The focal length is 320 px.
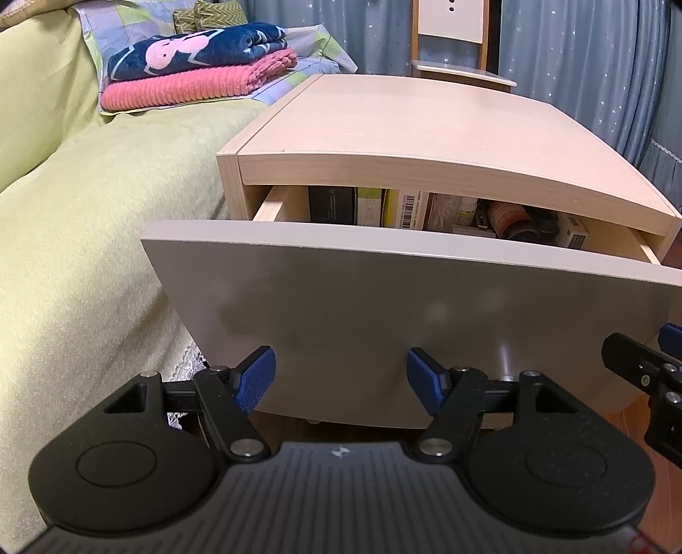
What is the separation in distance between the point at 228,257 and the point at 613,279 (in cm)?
16.1

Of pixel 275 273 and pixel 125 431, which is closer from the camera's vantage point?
pixel 125 431

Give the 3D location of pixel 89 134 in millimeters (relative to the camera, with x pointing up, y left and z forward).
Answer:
(361, 634, 563)

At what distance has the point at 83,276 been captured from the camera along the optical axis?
0.783ft

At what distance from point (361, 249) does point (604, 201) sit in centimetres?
20.3

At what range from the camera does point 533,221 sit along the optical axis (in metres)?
0.30

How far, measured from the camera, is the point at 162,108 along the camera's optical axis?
0.67 m

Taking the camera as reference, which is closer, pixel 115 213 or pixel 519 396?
pixel 519 396

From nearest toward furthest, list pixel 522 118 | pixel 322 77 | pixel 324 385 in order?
pixel 324 385 → pixel 522 118 → pixel 322 77

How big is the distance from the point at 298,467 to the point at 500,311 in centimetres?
10.1

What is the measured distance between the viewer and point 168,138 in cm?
42.3

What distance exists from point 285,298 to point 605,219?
240 millimetres

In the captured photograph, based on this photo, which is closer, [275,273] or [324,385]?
[275,273]

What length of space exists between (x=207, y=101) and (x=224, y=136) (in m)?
0.30

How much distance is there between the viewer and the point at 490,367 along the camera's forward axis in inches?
5.83

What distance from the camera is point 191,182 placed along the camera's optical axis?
399mm

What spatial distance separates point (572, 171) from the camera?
0.622ft

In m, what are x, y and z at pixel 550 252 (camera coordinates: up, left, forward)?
(0.010, -0.081, 0.105)

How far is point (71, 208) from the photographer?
0.928ft

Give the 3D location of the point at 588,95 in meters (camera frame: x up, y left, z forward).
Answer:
(1.015, -1.383, 1.172)

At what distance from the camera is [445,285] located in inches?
4.59

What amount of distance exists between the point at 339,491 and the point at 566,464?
46 mm

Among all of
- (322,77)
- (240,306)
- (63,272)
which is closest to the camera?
(240,306)
